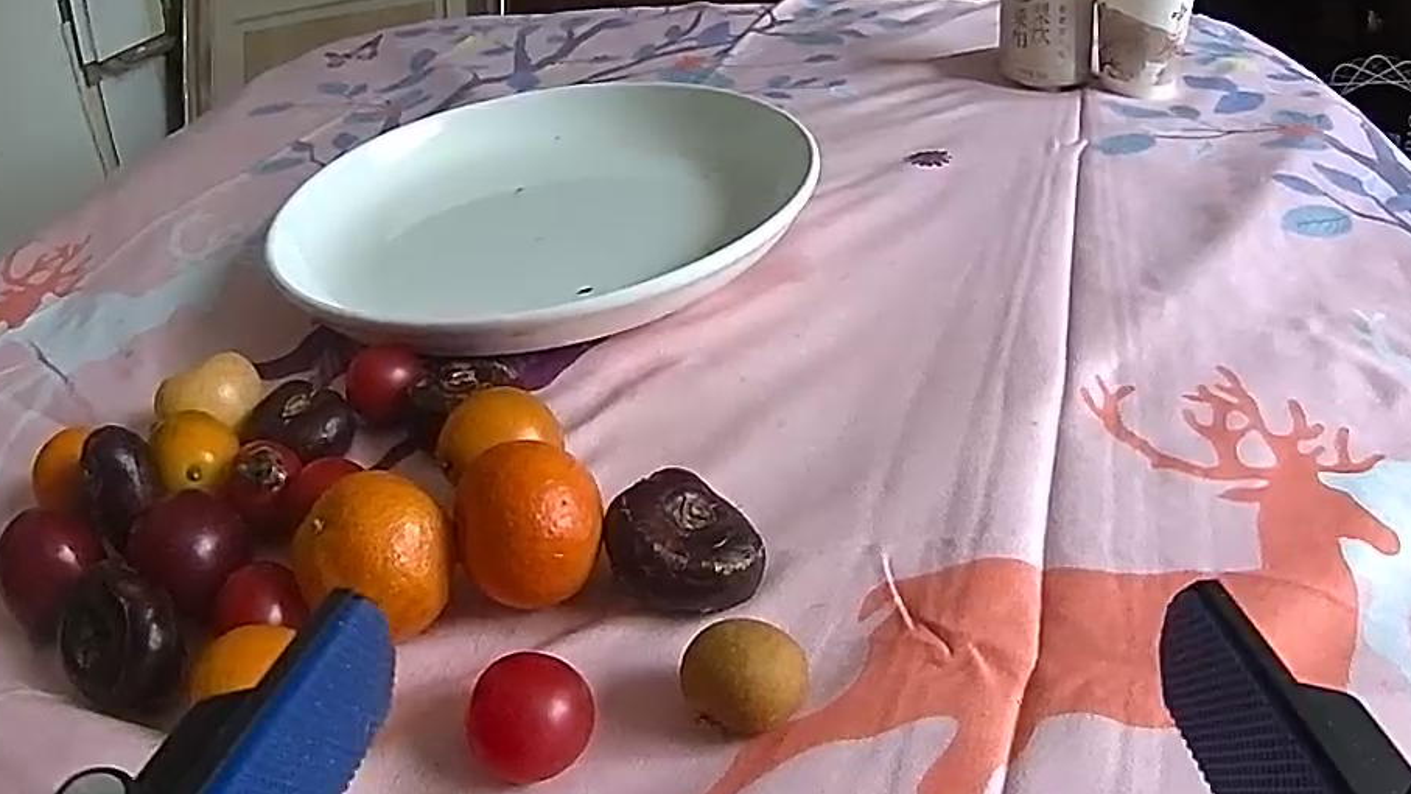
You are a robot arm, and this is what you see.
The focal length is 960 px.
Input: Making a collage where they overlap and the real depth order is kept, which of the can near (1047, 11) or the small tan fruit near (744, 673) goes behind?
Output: The can.
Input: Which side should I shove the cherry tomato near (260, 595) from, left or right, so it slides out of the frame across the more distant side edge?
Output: Left.
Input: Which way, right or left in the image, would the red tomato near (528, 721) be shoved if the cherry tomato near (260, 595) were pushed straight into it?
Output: Right.
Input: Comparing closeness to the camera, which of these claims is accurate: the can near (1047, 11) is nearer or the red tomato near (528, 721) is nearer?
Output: The red tomato is nearer.
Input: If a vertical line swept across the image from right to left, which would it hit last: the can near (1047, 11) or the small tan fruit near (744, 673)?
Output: The small tan fruit.
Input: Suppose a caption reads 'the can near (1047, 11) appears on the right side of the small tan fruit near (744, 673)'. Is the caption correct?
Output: Yes.
